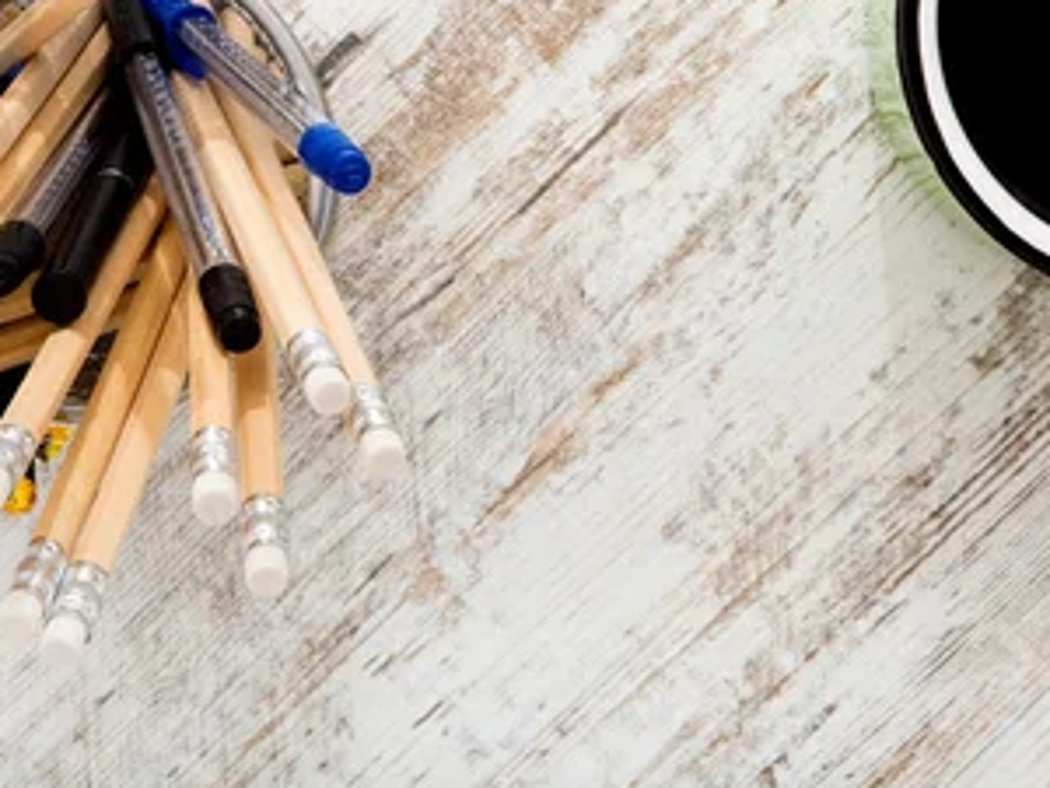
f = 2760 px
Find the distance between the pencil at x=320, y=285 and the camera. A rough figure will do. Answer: 42cm
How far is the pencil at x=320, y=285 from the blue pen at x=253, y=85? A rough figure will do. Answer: 4cm
